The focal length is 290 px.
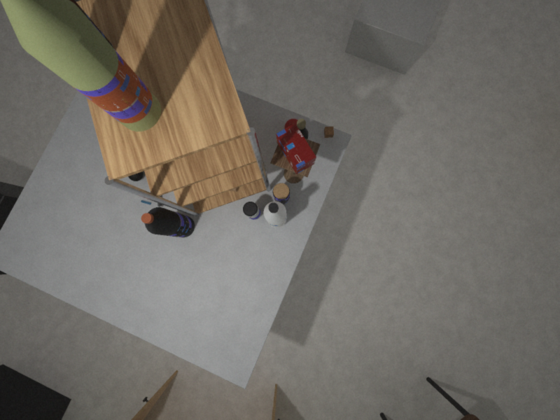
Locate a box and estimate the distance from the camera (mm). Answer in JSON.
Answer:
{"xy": [295, 148], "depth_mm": 847}

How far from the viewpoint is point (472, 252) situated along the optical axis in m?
1.998

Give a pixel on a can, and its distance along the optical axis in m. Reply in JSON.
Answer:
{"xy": [251, 211], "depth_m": 1.020}

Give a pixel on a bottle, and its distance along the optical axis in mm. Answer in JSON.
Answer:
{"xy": [168, 222], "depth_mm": 911}

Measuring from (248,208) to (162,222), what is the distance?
0.944 ft

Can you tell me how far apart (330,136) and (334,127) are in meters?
1.035

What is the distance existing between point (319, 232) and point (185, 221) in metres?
1.174

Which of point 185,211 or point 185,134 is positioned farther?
point 185,211

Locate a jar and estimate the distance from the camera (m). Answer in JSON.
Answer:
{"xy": [281, 193], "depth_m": 1.033}

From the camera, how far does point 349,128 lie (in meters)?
2.141

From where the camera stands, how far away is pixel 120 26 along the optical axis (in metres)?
0.635

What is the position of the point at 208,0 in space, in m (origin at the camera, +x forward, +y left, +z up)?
(2.316, 0.568, 1.676)

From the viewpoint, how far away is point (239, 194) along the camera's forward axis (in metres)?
1.154

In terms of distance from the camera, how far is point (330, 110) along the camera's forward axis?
216.4 centimetres

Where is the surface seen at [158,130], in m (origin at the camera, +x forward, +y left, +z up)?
(0.600, 0.251, 0.165)

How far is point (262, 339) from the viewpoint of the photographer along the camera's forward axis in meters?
1.088

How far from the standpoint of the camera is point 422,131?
6.967 ft

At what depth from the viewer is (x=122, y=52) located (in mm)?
626

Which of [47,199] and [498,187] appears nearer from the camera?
[47,199]

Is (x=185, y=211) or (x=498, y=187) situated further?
(x=498, y=187)

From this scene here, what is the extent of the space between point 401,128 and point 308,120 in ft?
4.047
